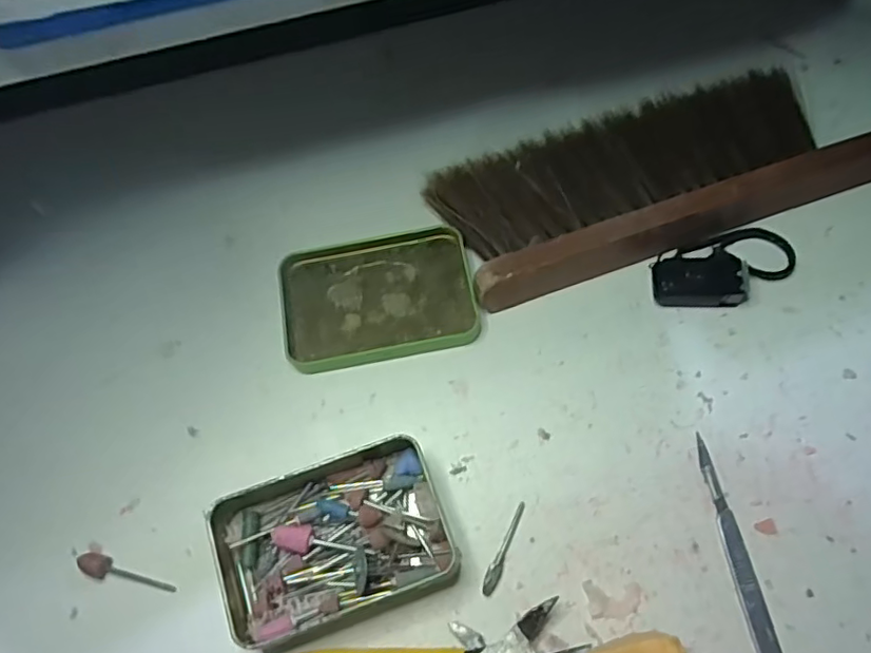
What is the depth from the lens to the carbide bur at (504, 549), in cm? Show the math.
Edges: (524, 502), (484, 596)
Real size across the line of sight: about 4.6 cm
Size in the image = sqrt((524 - 484)^2 + (596 - 502)^2) = 102 px
Focal length: about 620 px
Distance = focal length * real size / size in the image = 620 * 4.6 / 102 = 28.0 cm
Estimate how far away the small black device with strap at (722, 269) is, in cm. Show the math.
Edges: (653, 298), (794, 249)
Real size across the line of sight: about 7.8 cm
Size in the image = sqrt((794 - 653)^2 + (298 - 249)^2) = 149 px
Distance = focal length * real size / size in the image = 620 * 7.8 / 149 = 32.5 cm
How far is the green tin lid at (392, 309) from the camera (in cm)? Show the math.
Edges: (282, 317), (473, 281)
Real size across the line of sight: about 10.2 cm
Size in the image = sqrt((473 - 282)^2 + (317 - 281)^2) = 194 px
Distance = focal length * real size / size in the image = 620 * 10.2 / 194 = 32.6 cm
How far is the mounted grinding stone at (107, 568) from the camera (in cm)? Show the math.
Edges: (79, 553), (172, 593)
Real size across the line of sight: about 4.5 cm
Size in the image = sqrt((172 - 79)^2 + (593 - 553)^2) = 101 px
Distance = focal length * real size / size in the image = 620 * 4.5 / 101 = 27.6 cm
